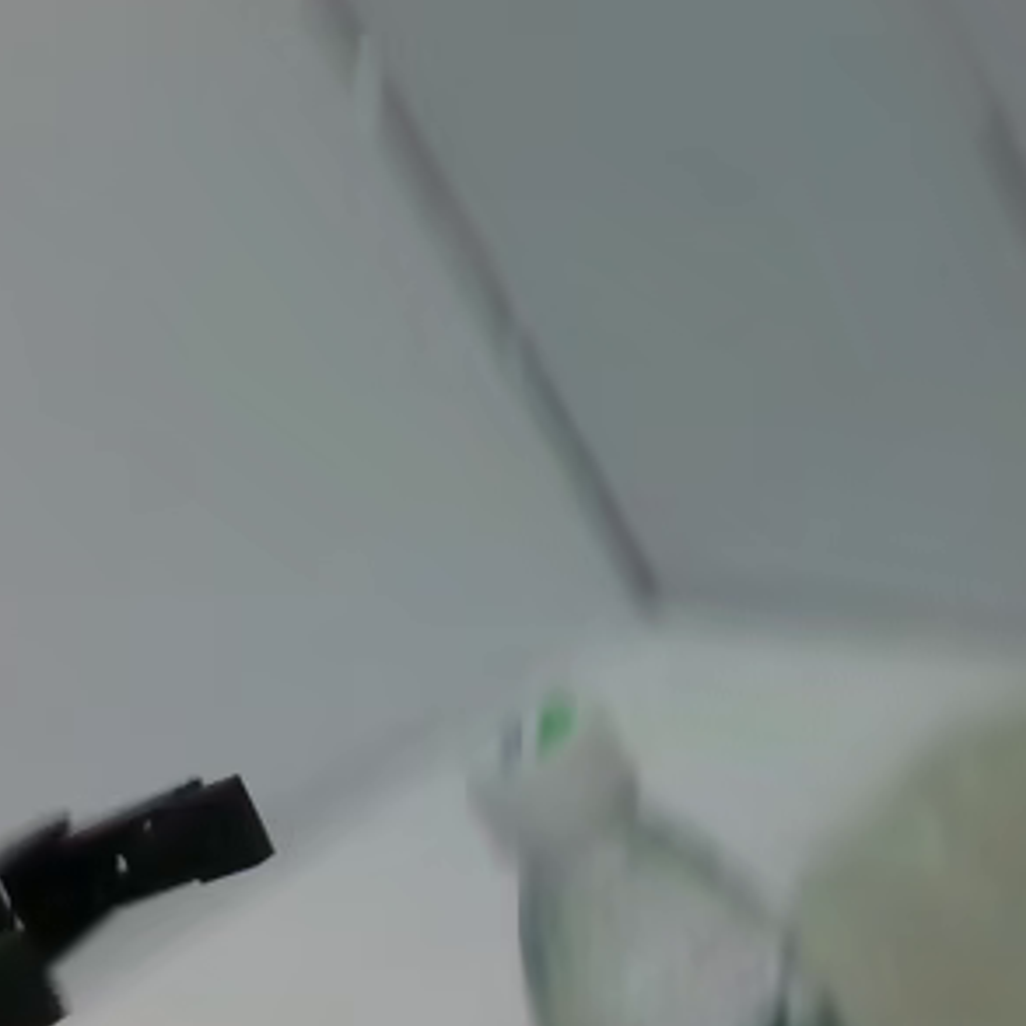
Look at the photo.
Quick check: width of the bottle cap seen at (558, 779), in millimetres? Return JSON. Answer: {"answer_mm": 33}
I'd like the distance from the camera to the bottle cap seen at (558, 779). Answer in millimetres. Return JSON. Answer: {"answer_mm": 441}
